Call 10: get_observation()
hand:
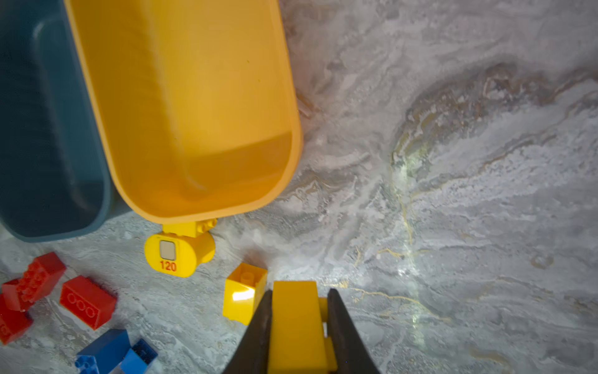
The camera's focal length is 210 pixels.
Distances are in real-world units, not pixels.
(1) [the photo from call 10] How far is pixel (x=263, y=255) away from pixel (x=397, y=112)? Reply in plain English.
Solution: roughly 18.5 centimetres
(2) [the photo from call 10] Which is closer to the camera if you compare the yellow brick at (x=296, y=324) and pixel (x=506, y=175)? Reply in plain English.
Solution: Going with the yellow brick at (x=296, y=324).
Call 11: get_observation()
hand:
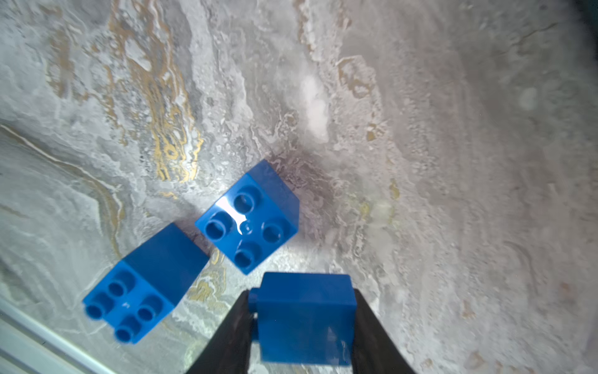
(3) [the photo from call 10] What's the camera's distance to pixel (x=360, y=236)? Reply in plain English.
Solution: 20.1 centimetres from the camera.
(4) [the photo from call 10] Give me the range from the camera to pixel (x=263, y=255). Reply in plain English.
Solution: 22.6 centimetres from the camera.
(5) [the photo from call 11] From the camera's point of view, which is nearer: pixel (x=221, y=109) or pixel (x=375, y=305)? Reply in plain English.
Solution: I'd say pixel (x=221, y=109).
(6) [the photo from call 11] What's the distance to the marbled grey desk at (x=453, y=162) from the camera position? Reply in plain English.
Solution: The depth is 12.0 centimetres.
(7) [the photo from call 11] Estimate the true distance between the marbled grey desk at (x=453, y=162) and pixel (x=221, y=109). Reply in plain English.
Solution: roughly 13.3 centimetres
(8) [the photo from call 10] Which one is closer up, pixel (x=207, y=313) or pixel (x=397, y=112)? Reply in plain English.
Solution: Should be pixel (x=397, y=112).
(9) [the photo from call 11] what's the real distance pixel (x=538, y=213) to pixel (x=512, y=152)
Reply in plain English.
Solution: About 4.1 centimetres apart.
